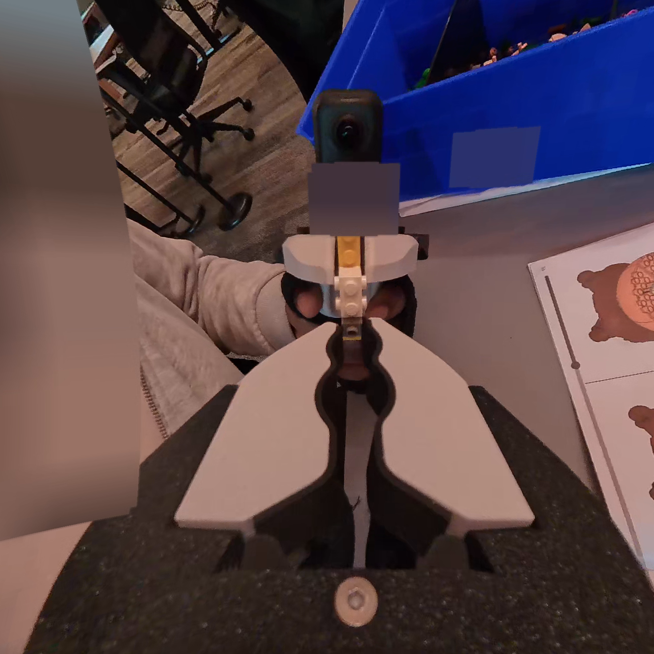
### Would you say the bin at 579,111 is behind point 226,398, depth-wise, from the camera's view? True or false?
true

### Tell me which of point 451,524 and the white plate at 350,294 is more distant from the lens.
That's the white plate at 350,294.

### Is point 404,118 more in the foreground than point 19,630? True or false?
false

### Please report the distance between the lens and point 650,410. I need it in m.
That's 0.179 m.

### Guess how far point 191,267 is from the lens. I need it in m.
Approximately 0.381 m.

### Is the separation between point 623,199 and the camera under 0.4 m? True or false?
true

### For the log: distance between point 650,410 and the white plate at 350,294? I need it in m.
About 0.185 m apart.

